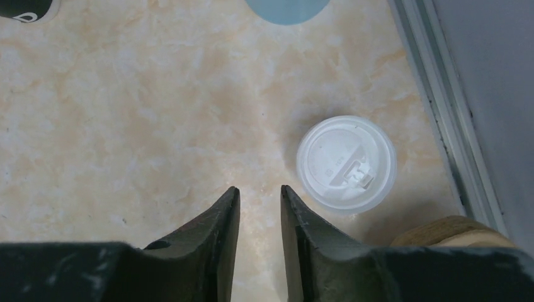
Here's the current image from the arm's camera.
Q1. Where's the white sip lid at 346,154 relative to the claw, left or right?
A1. Right.

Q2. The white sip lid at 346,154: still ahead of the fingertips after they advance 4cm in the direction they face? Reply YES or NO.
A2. YES.

